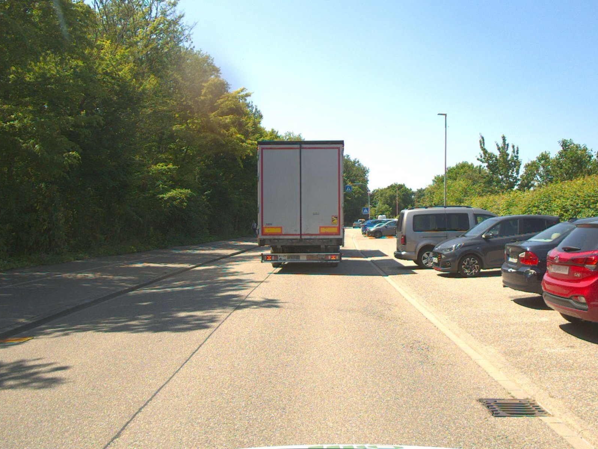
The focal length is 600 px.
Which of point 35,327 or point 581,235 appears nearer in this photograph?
point 581,235

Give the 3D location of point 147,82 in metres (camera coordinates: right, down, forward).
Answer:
(-6.32, -5.65, 25.42)

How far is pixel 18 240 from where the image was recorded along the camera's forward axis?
21.4 metres

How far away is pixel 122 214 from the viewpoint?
31.2 metres

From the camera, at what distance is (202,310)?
10580 millimetres

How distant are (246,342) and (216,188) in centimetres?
4196

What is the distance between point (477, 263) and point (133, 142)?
18.8 metres

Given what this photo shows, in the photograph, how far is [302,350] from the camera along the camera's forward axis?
7079 mm

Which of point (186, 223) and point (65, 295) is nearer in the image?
point (65, 295)

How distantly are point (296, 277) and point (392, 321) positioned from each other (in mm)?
7062

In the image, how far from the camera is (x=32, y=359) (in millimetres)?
7222

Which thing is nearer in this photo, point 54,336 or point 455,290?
point 54,336

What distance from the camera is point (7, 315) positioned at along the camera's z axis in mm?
10015

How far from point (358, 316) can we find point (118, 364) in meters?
4.33

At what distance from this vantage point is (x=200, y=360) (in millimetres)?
6696

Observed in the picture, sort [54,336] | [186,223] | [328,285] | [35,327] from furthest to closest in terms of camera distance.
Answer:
[186,223] → [328,285] → [35,327] → [54,336]

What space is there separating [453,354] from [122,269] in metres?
13.9

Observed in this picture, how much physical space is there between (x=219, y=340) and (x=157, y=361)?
3.77 feet

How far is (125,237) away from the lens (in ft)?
101

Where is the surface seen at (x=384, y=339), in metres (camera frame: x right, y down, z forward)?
(1.12, 1.44, 7.91)

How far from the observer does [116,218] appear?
29048 millimetres

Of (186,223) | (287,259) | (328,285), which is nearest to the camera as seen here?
(328,285)

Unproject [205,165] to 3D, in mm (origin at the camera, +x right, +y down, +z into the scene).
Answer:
(-7757, -4613, 50202)
